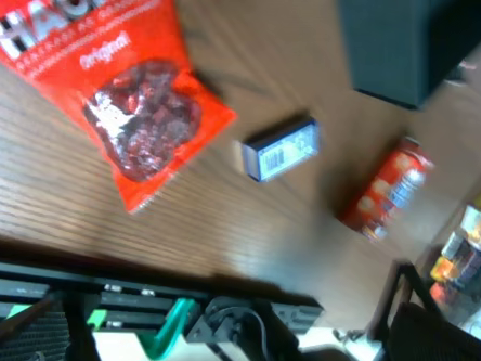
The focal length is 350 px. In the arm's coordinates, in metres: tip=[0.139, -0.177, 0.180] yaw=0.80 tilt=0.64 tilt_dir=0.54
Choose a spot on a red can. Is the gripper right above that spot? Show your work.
Red can: at (388, 194)
Spot straight below the gripper: (48, 103)
Gap right in the picture ≈ 0.372 m
Gap up in the picture ≈ -0.185 m
Picture right, in the arm's axes = (cos(yaw), sin(yaw)) = (cos(0.80), sin(0.80)) = (0.697, 0.717)
Picture up, in the arm's axes = (-sin(yaw), cos(yaw)) = (-0.717, 0.697)
Move = gap right * picture right + gap up * picture up = 0.372 * (0.697, 0.717) + (-0.185) * (-0.717, 0.697) = (0.392, 0.138) m
Target = tip + move = (0.139, -0.177) + (0.392, 0.138) = (0.531, -0.039) m
Distance to move = sqrt(0.392^2 + 0.138^2) = 0.416 m
Lined up (within 0.02 m)? 0.416 >= 0.02, so no
